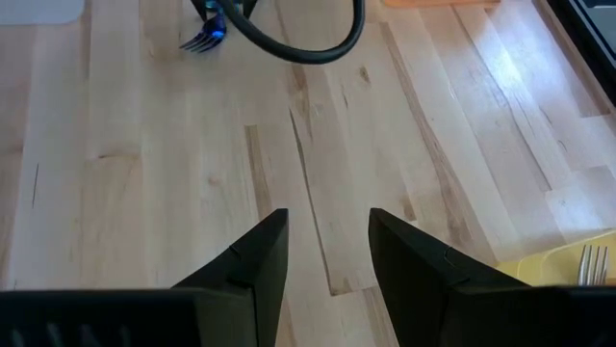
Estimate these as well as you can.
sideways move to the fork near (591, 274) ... 231 mm to the right
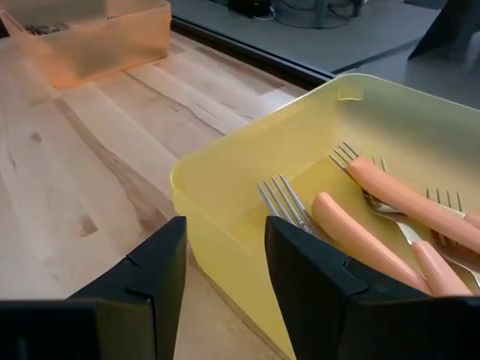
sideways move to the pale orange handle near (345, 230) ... 77 mm to the right
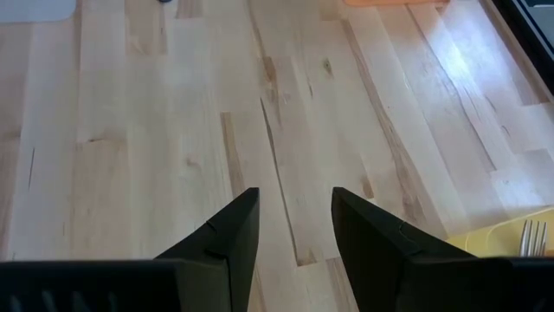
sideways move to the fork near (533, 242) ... 234 mm to the right
